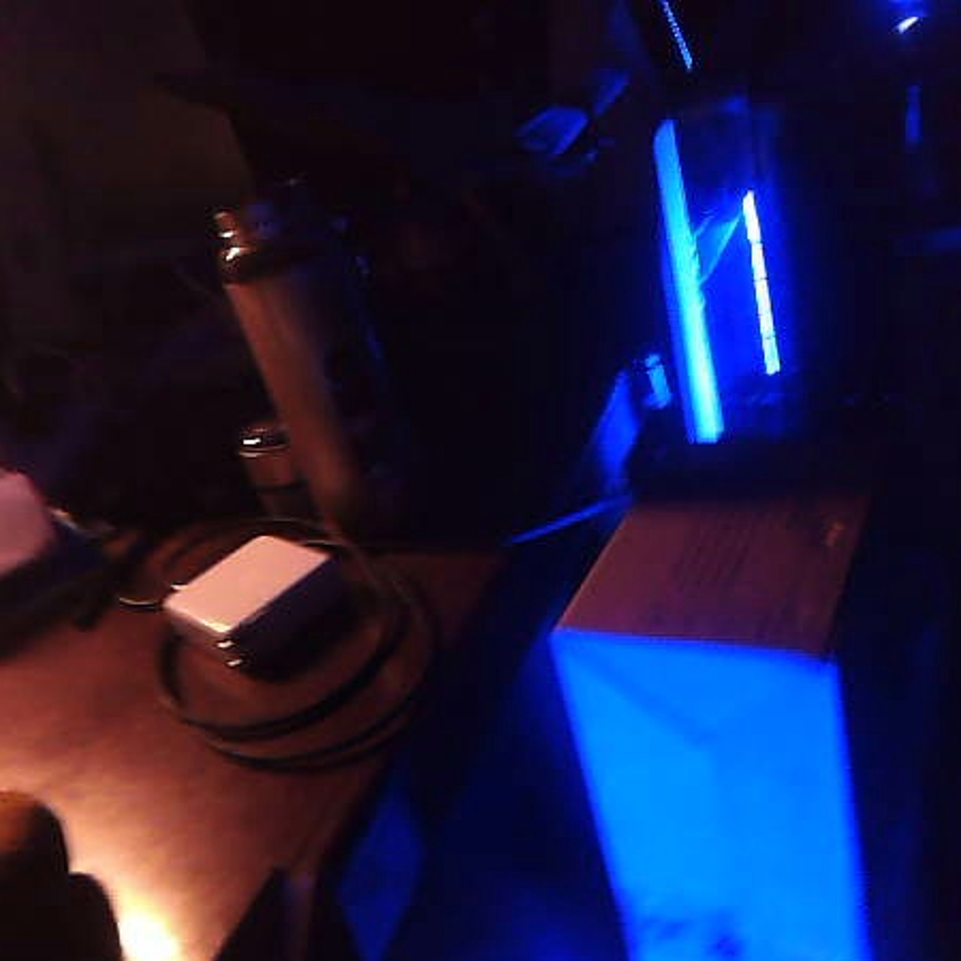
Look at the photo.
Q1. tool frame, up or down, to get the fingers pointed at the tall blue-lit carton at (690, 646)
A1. down

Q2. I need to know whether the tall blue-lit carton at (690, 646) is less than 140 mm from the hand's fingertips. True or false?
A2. false

